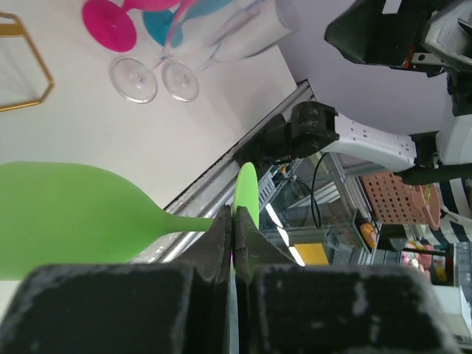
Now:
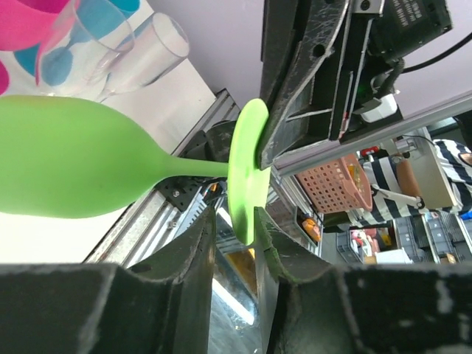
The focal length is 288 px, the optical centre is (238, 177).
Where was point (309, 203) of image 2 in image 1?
[369, 209]
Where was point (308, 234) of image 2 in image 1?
[364, 239]
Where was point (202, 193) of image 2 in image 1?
[272, 172]
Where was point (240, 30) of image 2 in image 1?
hidden
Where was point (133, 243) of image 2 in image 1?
[209, 201]
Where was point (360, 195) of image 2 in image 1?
[428, 211]
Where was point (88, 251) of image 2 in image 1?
[173, 197]
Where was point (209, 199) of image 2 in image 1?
[276, 180]
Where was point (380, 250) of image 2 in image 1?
[432, 283]
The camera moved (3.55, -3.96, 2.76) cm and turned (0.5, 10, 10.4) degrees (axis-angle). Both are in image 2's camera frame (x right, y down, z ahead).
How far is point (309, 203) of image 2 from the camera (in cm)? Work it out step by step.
Same point in image 1: (369, 209)
Lens distortion: small
Without the rotation = (369, 209) rotated by (-0.5, -10, -10.4) degrees = (316, 191)
Shift in y = 191 - 203 = -12 px
Pixels from centre = 191 - 177 = 14 px
Depth = (focal length · move down - pixels from centre · move ahead) / shift = (288 · (-3.96) - 14 · 2.76) / (-12) = (-1140.48 - 38.64) / (-12) = -1179.12 / (-12) = 98.3 cm
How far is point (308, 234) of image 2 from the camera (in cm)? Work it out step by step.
Same point in image 1: (364, 239)
Lens distortion: small
Without the rotation = (364, 239) rotated by (-0.5, -10, -10.4) degrees = (317, 220)
Shift in y = 220 - 234 = -14 px
Pixels from centre = 220 - 177 = 43 px
Depth = (focal length · move down - pixels from centre · move ahead) / shift = (288 · (-3.96) - 43 · 2.76) / (-14) = (-1140.48 - 118.68) / (-14) = -1259.16 / (-14) = 89.9 cm
